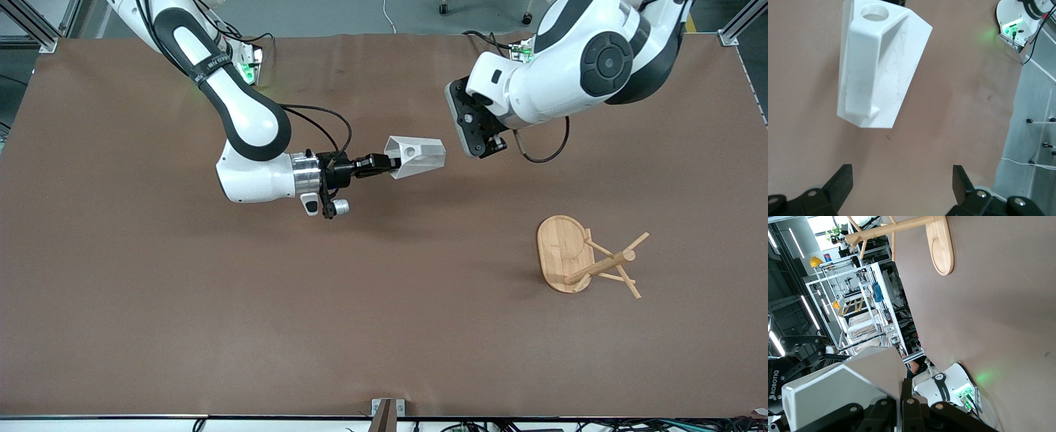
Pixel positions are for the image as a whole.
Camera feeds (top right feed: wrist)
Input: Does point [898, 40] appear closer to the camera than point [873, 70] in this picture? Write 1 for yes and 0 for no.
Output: 0
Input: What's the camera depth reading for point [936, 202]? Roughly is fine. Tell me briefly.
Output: Looking through the camera, point [936, 202] is about 61 centimeters away.
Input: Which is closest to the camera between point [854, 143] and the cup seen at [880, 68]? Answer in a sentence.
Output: Of point [854, 143] and the cup seen at [880, 68], the lower depth value goes to the cup seen at [880, 68].
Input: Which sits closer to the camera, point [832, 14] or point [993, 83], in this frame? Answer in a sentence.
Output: Of the two, point [832, 14] and point [993, 83], the one nearest the camera is point [832, 14].
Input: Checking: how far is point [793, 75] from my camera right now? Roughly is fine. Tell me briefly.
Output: Point [793, 75] lies at roughly 43 centimeters from the camera.
